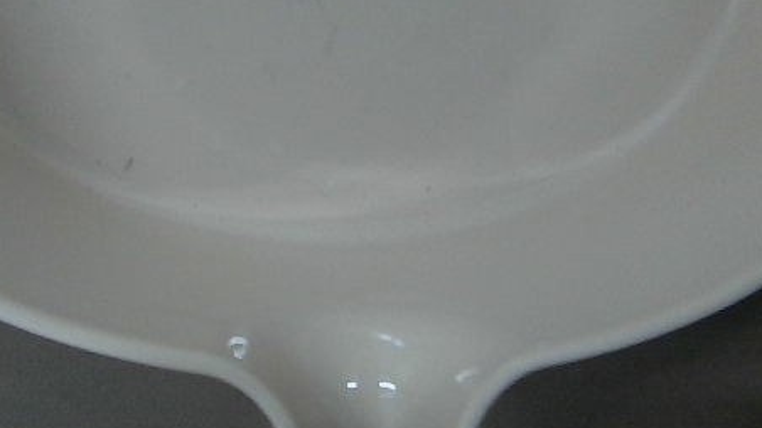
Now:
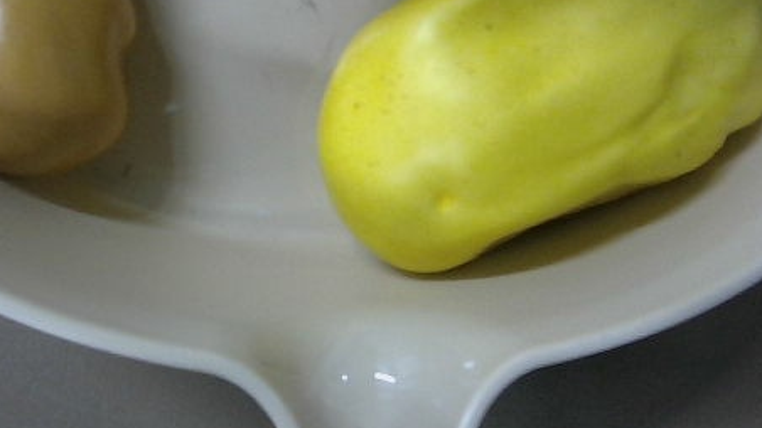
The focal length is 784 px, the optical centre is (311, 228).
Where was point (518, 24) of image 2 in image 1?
out of view
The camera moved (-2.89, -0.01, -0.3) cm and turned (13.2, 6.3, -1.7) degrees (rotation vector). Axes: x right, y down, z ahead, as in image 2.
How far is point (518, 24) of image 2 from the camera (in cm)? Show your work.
In image 1: out of view, so can't triangulate
Depth ≈ 14.2 cm
